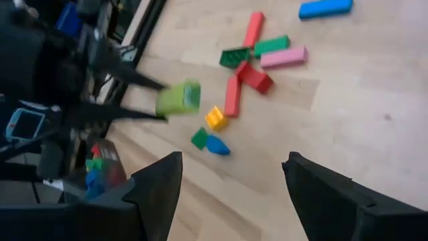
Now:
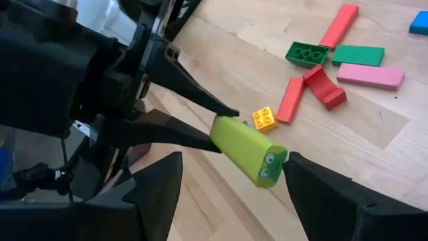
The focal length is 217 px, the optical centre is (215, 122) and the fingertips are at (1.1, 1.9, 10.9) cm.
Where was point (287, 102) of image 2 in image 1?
[230, 98]
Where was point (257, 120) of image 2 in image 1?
[209, 121]
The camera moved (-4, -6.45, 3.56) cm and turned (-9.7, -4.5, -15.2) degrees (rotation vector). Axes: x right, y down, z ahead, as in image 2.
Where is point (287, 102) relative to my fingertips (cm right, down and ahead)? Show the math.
Same point in image 1: (230, 98)
Lens distortion: small
Without the rotation = (230, 98) rotated by (9.7, 4.5, 15.2) degrees = (259, 67)
Parallax in y = 67 - 102 = -35 px
Pixels from centre = 67 - 122 = -55 px
Depth = (focal length × move down - pixels from centre × move ahead) / parallax = (217 × (-6.45) - (-55) × 3.56) / (-35) = (-1399.65 - (-195.8)) / (-35) = -1203.85 / (-35) = 34.4 cm
Right of the camera = (x - centre x) × depth / focal length = (287 - 215) × 34.4 / 217 = 11.4 cm
Down from the camera = (y - centre y) × depth / focal length = (102 - 122) × 34.4 / 217 = -3.2 cm
Offset = (right, down, depth) - fingertips = (11.4, -3.2, 34.4) - (1.1, 1.9, 10.9) = (10.3, -5.1, 23.5) cm
Between the fingers? no
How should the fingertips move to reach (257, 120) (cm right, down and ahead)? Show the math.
Same point in image 1: (209, 121)
Lens distortion: small
Without the rotation = (209, 121) rotated by (9.7, 4.5, 15.2) degrees = (231, 85)
Parallax in y = 85 - 120 = -35 px
Pixels from centre = 85 - 122 = -37 px
Depth = (focal length × move down - pixels from centre × move ahead) / parallax = (217 × (-6.45) - (-37) × 3.56) / (-35) = (-1399.65 - (-131.72)) / (-35) = -1267.93 / (-35) = 36.2 cm
Right of the camera ≈ 6.9 cm
Down from the camera ≈ -0.2 cm
Offset = (right, down, depth) - fingertips = (6.9, -0.2, 36.2) - (1.1, 1.9, 10.9) = (5.8, -2.1, 25.3) cm
Between the fingers? no
